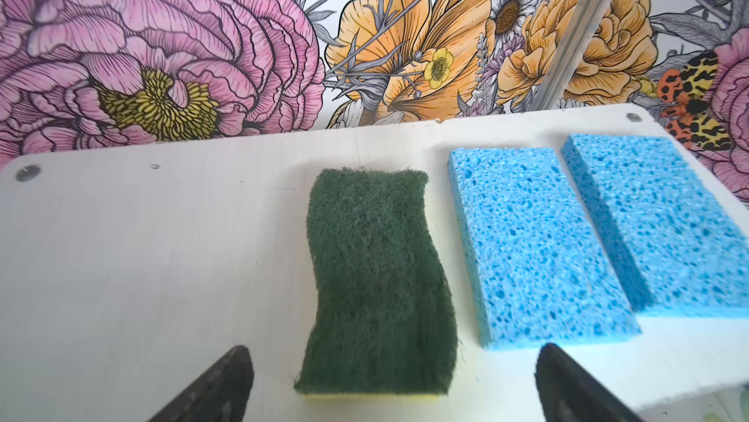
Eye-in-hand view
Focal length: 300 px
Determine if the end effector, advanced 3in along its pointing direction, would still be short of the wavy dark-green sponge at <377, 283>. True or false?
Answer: false
